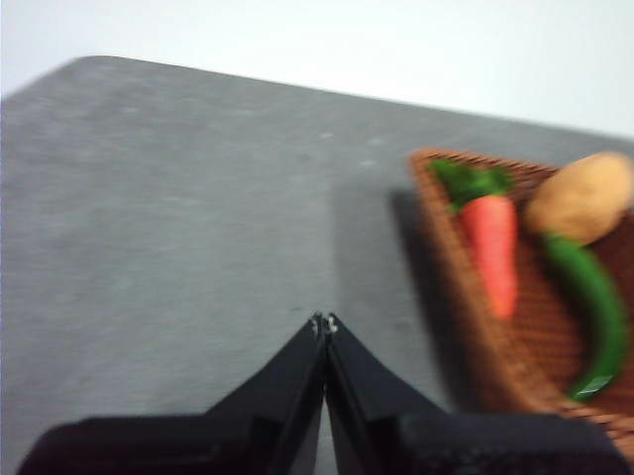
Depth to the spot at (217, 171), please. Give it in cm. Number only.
44.6
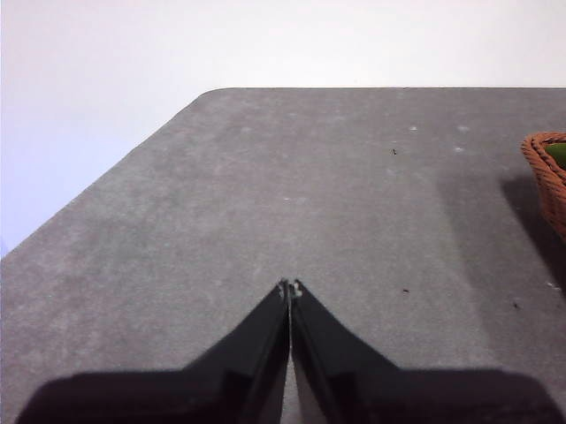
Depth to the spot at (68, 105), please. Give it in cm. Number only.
80.3
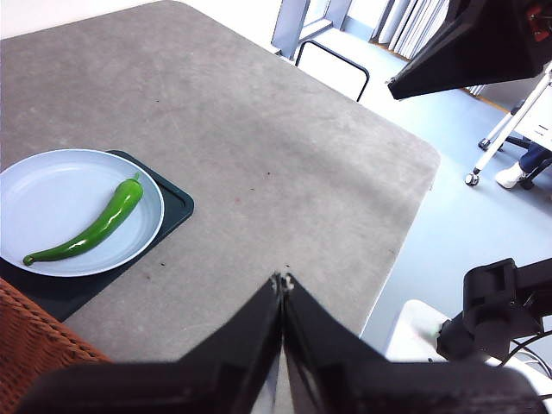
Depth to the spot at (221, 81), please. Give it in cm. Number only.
82.1
